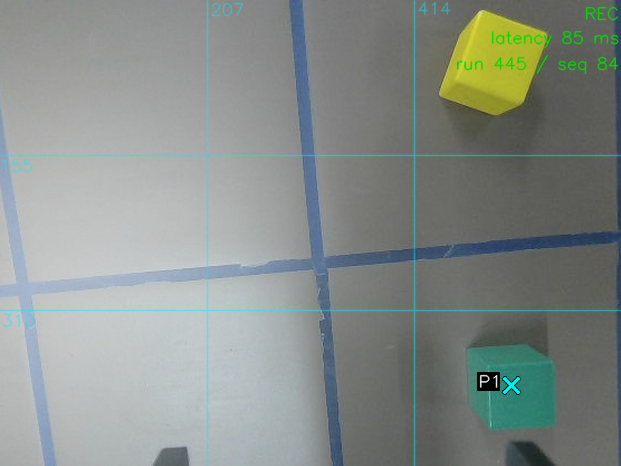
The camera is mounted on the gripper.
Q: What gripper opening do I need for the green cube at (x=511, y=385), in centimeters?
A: 6.4
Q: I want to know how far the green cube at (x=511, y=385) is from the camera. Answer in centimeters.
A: 37.1
